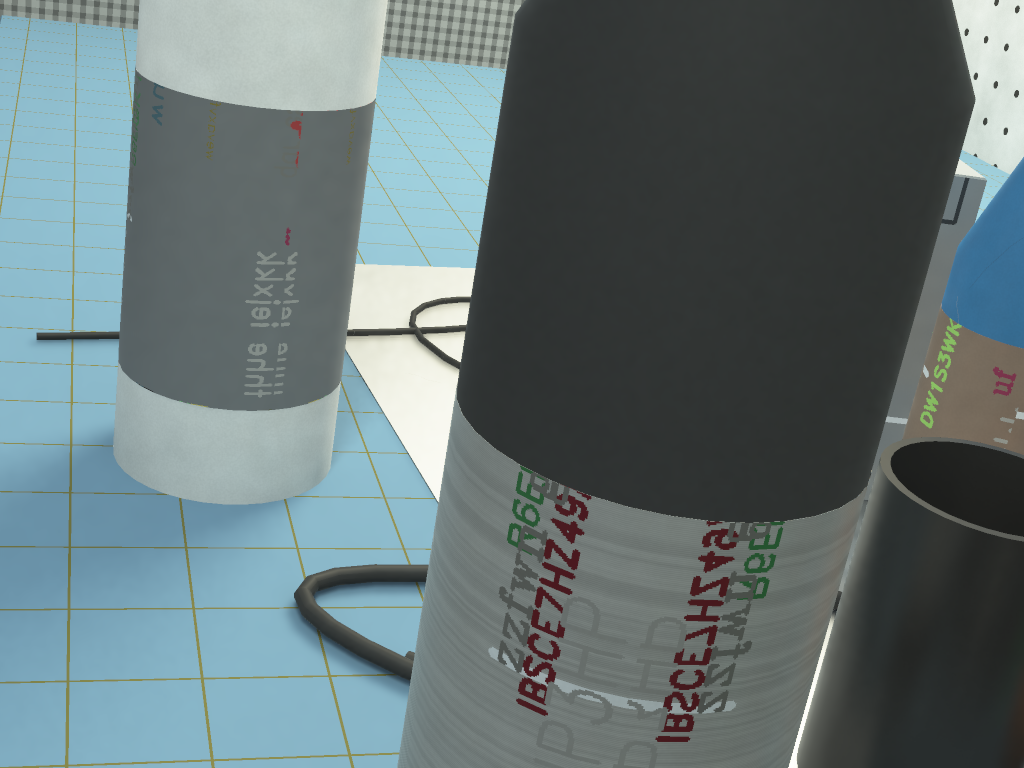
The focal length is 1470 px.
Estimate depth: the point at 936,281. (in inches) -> 24.3 inches
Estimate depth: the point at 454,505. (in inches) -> 11.8 inches
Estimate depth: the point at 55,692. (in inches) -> 17.4 inches
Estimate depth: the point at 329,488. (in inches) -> 23.3 inches
